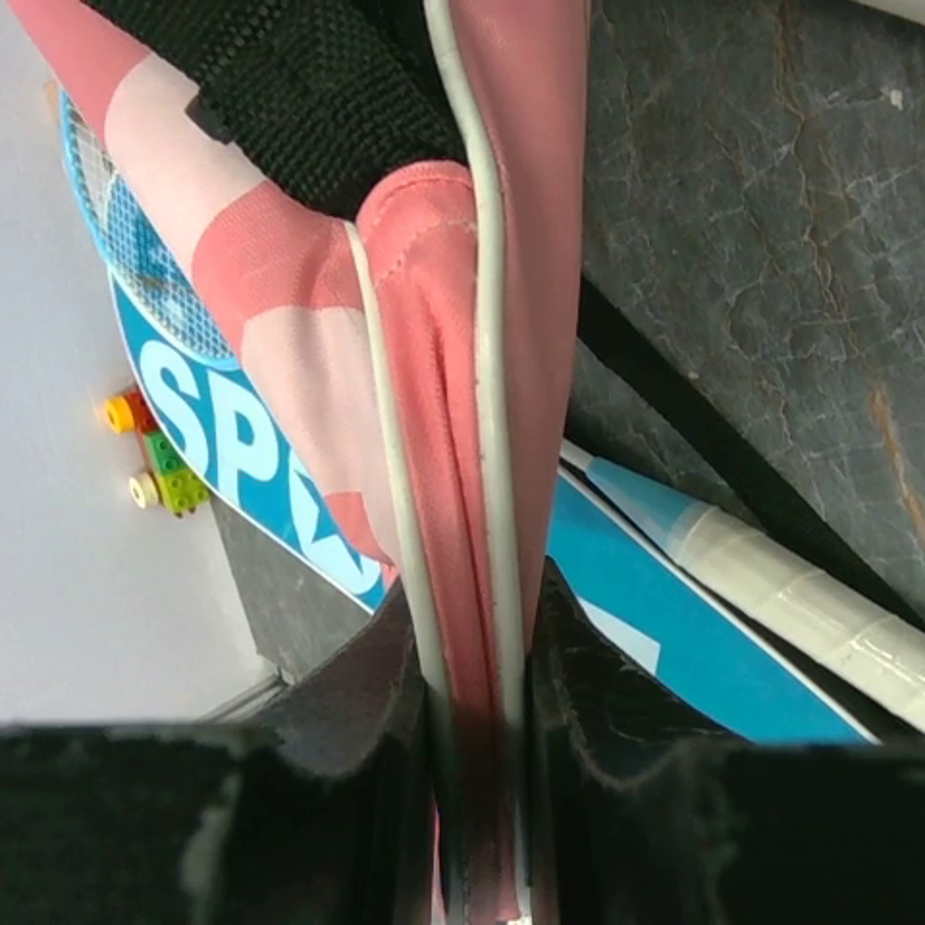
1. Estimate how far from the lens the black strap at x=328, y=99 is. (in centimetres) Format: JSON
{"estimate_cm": 9.8}
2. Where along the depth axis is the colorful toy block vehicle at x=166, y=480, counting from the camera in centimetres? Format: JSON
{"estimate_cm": 64.1}
